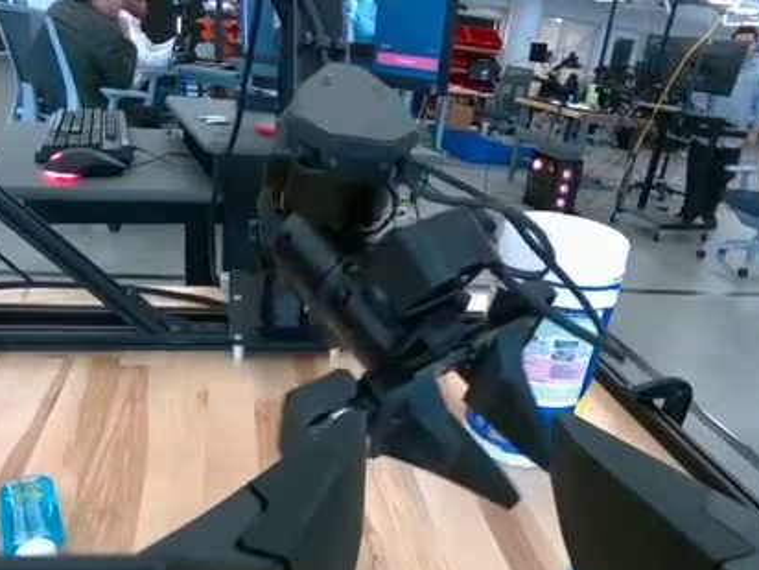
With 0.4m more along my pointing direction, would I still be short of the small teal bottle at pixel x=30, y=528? Nope.
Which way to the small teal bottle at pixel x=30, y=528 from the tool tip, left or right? Left.
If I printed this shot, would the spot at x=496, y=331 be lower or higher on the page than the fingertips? Higher.
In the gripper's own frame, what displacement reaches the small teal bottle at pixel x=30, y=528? Left 0.255m, down 0.201m and forward 0.224m.
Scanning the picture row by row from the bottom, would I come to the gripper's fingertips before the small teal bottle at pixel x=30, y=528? Nope.
